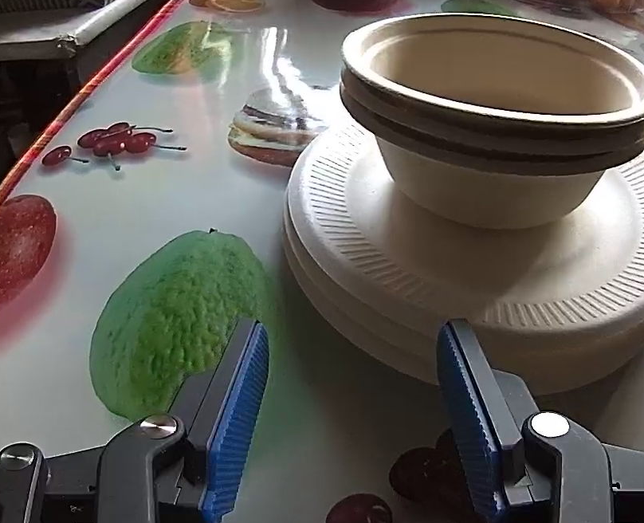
(1) Can you see whether pixel (543,311) or pixel (570,424) is farther from the camera?
Solution: pixel (543,311)
(2) Order pixel (186,285) and pixel (634,434) by distance to the camera: which is closest?
Solution: pixel (634,434)
(3) Tell me the distance from the viewpoint to pixel (290,123). I need it in inches.
Solution: approx. 10.5in
(4) Is pixel (65,228) less than 3.7in away from where the picture was taken?
Solution: nope
(5) What is the depth value of pixel (83,416)? I need it in inches.
Solution: approx. 6.0in
(6) Tell me how far it is between pixel (570,424) and pixel (543,311). I need it in inches.
Solution: approx. 3.0in
